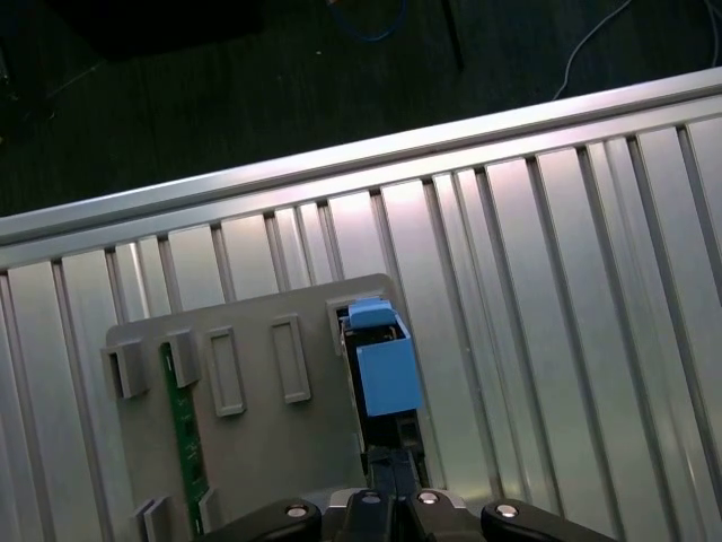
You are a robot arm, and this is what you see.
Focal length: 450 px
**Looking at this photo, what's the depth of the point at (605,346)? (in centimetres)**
32.5 centimetres

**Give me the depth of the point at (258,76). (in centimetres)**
116.0 centimetres

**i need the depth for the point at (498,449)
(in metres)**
0.319 metres

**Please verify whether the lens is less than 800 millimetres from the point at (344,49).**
No

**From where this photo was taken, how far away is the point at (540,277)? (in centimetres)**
32.7 centimetres

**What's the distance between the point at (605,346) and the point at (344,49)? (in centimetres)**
109.0 centimetres

